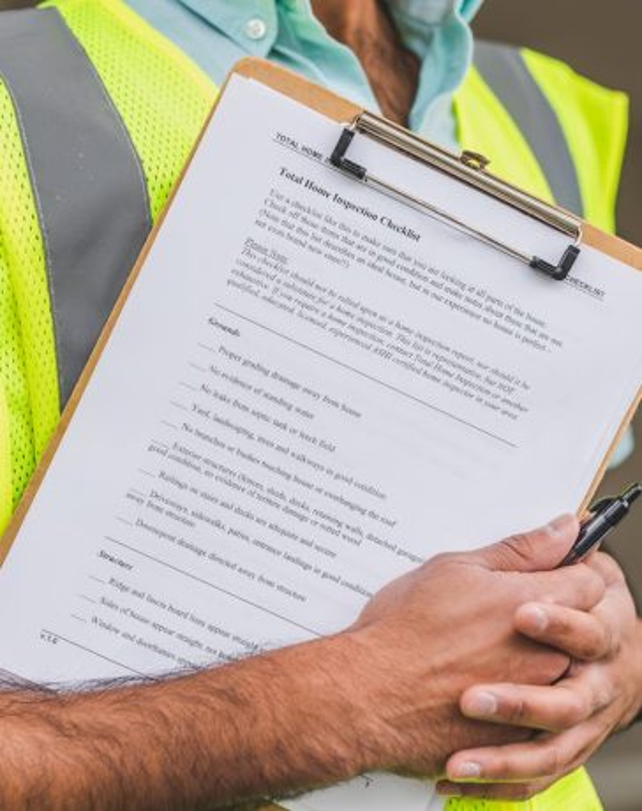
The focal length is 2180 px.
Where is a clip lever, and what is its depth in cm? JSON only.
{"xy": [464, 173], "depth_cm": 96.8}
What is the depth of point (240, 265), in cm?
97.3
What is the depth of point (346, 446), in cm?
96.8
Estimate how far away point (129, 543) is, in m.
0.969
